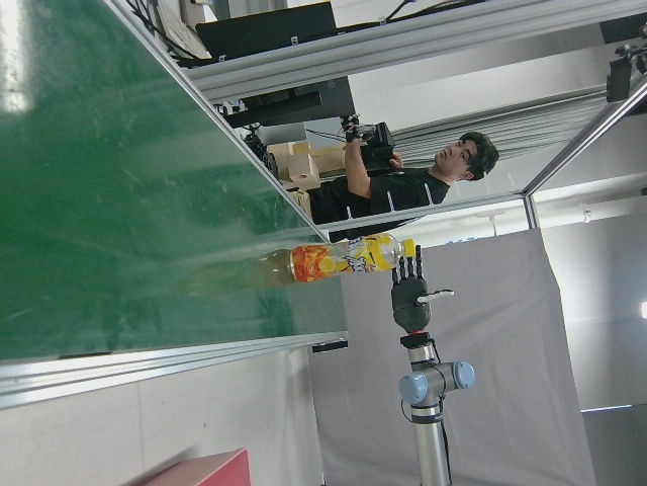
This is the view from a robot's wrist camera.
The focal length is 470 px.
1. Given the spot at pixel x=191, y=382 and the spot at pixel x=1, y=79, return the one closer to the camera.
The spot at pixel x=1, y=79.
2. Compute the depth of the spot at pixel x=547, y=21 in camera coordinates. I need it in m.
0.64 meters.
3. Range to the spot at pixel x=514, y=447 (m)?
1.60 meters.
4. depth from camera for the spot at pixel x=525, y=421
I need it in m.
1.60 meters.
5. If I'm looking through this camera, how far away is the spot at pixel x=518, y=313 (m)?
1.67 meters.
6. Find the distance between the spot at pixel x=427, y=270 and the camera. I need it in m.
1.75 meters.
7. What is the direct line distance between the spot at pixel x=191, y=382 and the spot at pixel x=1, y=79 (m)?
0.68 meters.
